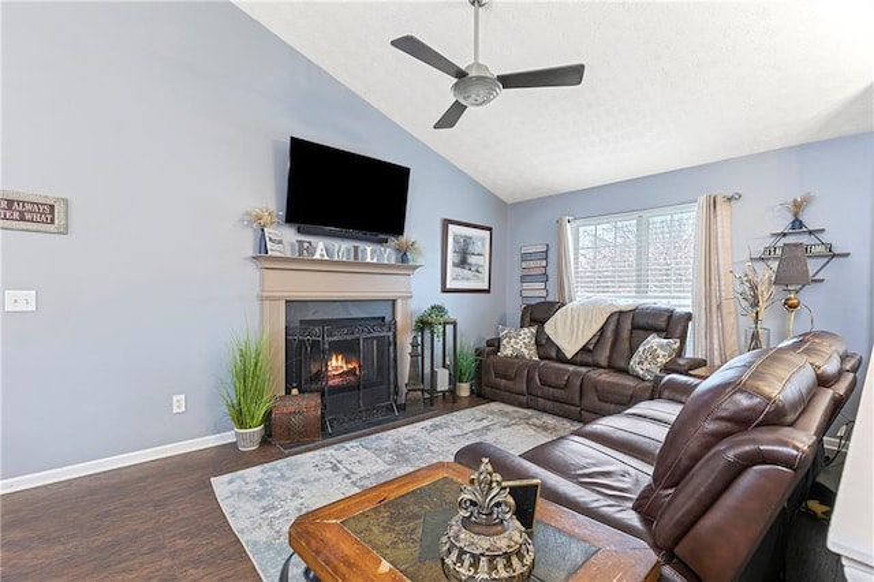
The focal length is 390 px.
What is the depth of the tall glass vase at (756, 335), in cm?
335.0
